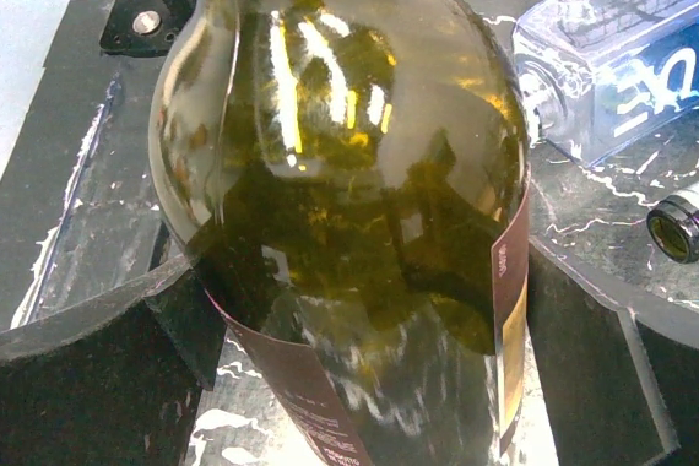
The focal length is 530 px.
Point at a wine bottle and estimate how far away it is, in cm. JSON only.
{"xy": [340, 141], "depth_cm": 7.9}
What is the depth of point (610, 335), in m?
0.091
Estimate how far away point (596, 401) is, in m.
0.097
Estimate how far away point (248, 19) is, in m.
0.079
